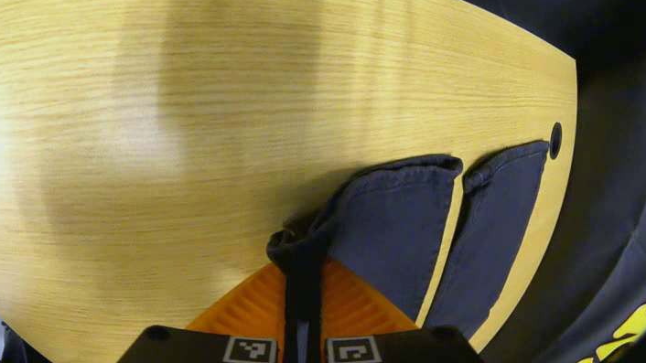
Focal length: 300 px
From the viewpoint of this photo, pixel (253,214) is 0.142 metres away.
Pixel (72,146) is at a depth of 0.092 metres.
The distance between the lens and the wooden table seen at (138,81) is 0.098 metres.
